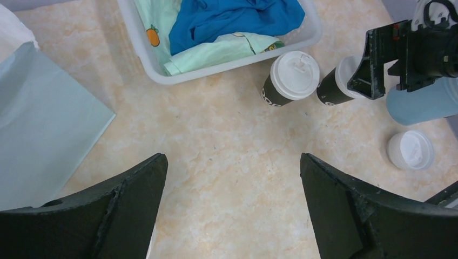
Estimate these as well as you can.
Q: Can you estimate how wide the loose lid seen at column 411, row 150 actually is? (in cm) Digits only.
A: 10.3
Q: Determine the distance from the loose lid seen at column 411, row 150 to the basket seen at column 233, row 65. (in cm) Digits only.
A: 45.9
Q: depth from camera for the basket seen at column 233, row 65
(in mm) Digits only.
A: 406
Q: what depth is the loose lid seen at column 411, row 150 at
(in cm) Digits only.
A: 53.1
